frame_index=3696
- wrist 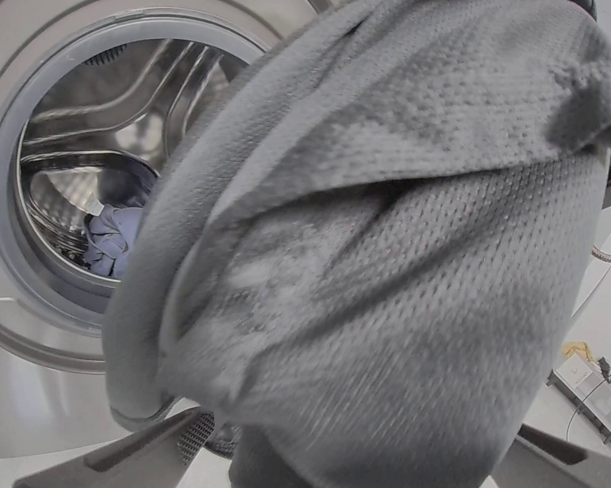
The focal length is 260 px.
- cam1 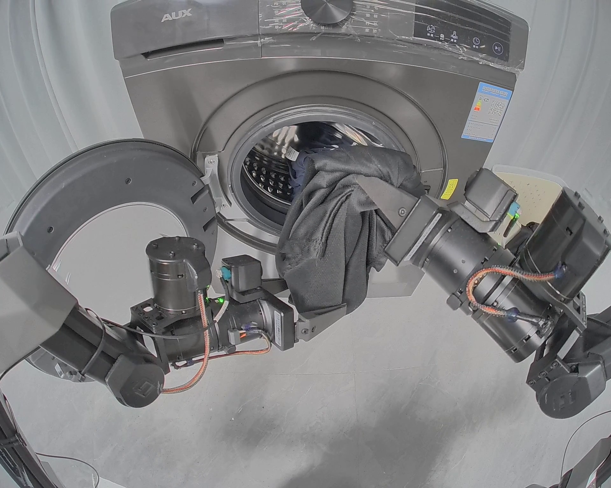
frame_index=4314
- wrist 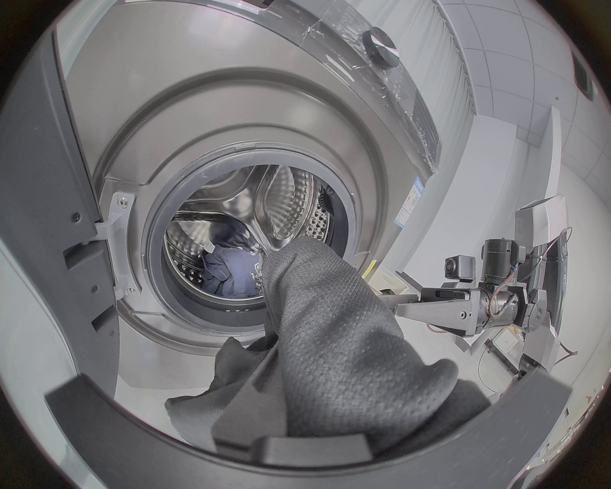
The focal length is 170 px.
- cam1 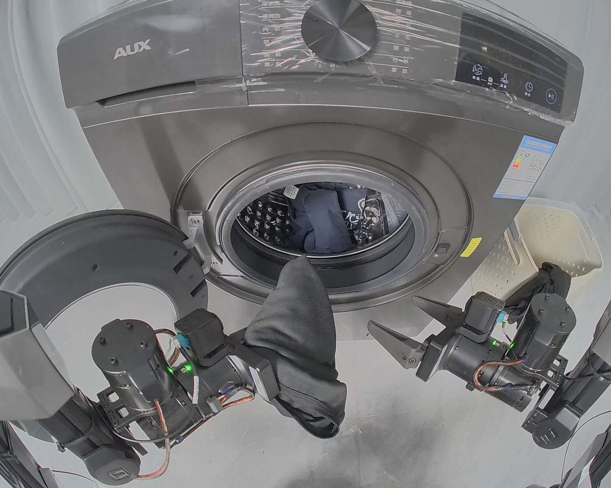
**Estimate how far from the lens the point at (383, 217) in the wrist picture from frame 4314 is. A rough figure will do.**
About 296 mm

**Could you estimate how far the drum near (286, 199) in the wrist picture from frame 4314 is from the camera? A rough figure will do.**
About 533 mm

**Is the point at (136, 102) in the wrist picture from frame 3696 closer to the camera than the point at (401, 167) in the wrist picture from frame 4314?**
No

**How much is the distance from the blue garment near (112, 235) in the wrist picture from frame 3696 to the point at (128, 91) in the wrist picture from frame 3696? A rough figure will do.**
About 228 mm

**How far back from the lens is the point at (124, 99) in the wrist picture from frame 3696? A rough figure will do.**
About 346 mm

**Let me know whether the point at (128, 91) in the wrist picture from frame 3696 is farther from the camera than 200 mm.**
Yes

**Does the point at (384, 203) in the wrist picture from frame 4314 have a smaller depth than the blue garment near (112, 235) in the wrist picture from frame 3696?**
Yes

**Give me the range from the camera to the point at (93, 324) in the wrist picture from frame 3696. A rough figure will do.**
About 227 mm

